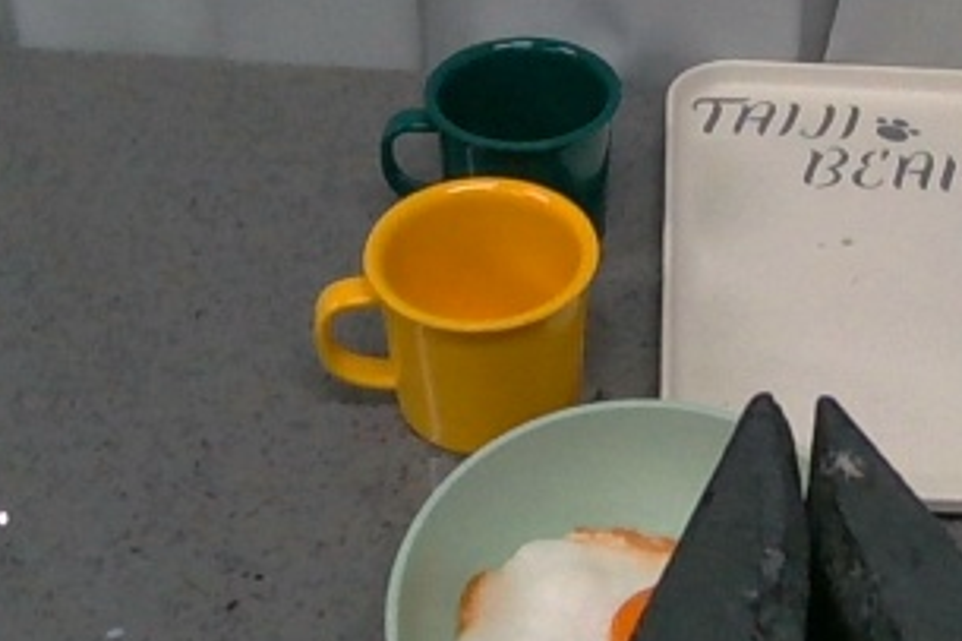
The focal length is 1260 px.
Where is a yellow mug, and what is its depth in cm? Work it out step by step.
Position in the image: (484, 263)
Edges: (404, 413), (554, 194)
Span in pixels = sqrt((554 - 404)^2 + (413 - 194)^2) = 265 px
Physical span ≈ 9.1 cm
Depth = focal length * physical span / span in pixels = 1260 * 9.1 / 265 = 43.3 cm
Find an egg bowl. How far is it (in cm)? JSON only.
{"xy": [622, 462], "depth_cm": 38.2}
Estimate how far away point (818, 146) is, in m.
0.598
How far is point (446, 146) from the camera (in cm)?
48.2
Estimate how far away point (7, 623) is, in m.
0.374
